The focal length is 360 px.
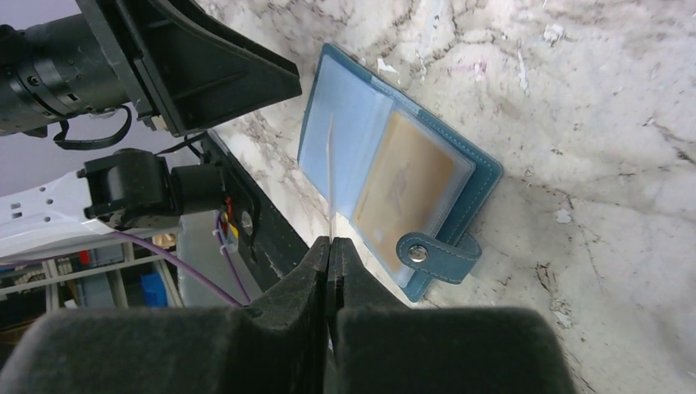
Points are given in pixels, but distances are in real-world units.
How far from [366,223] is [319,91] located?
99mm

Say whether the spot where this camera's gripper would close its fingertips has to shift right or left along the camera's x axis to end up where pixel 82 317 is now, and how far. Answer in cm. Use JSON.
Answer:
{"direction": "left", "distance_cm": 1.8}

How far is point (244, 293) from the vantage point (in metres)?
0.493

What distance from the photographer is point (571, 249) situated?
14.6 centimetres

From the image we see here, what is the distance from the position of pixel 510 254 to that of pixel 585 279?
0.106 ft

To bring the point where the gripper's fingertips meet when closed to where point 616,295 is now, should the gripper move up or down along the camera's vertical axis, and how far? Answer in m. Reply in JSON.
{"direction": "down", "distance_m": 0.019}

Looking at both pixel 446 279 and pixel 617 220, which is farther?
pixel 446 279

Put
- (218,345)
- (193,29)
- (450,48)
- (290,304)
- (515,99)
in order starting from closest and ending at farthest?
(218,345), (290,304), (515,99), (450,48), (193,29)

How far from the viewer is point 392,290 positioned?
243mm

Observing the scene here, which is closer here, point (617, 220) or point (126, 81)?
point (617, 220)

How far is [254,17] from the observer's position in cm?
34.2

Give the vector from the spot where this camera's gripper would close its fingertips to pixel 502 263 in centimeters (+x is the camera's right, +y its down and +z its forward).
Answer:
(8.1, 1.3, 2.4)

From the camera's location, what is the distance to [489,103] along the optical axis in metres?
0.165

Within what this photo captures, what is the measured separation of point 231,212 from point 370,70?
1.008 ft

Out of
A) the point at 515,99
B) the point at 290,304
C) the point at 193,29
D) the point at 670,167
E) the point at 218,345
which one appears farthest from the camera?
the point at 193,29

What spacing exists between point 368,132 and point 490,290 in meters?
0.114

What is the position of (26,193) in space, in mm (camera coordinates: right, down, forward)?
(-332, -6, 360)

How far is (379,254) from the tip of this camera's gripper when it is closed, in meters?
0.090

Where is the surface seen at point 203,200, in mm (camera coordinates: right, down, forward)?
(-184, 1, 444)

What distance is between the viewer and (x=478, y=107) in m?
0.170

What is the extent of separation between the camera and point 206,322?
0.033 meters

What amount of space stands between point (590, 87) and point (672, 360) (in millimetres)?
103

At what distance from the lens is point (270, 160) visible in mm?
366

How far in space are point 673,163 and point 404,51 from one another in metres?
0.135

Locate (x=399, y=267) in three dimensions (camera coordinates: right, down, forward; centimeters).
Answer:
(3.0, 4.1, 21.8)

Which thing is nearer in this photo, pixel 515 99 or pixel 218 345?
pixel 218 345

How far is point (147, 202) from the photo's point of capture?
38.1cm
